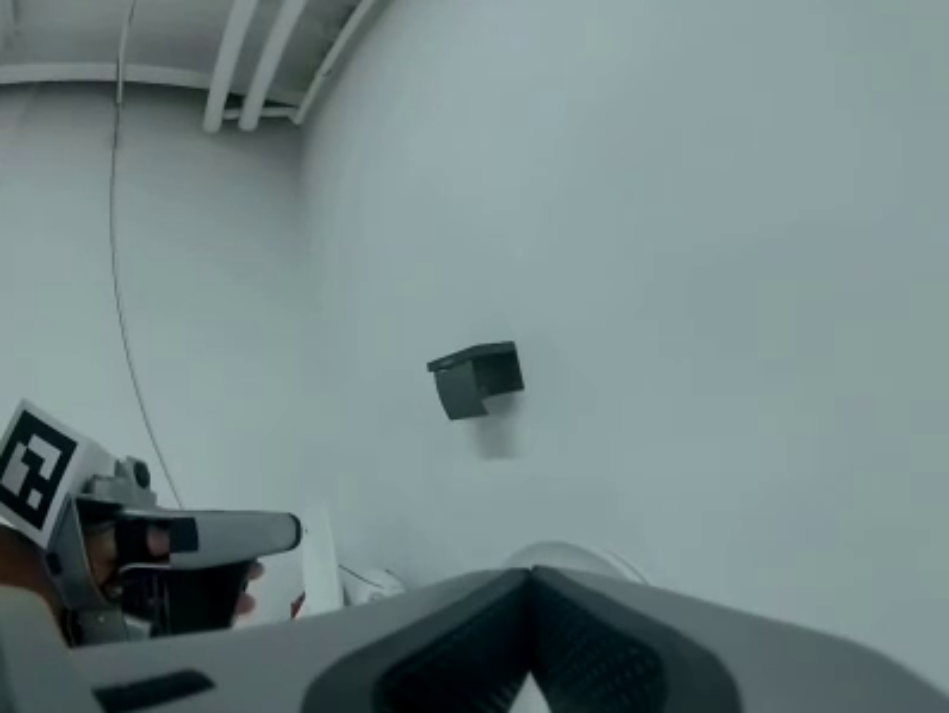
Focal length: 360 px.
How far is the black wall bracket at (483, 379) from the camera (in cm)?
73.3
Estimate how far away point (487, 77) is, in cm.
64.9
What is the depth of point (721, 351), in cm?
46.9
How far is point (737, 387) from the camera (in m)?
0.46
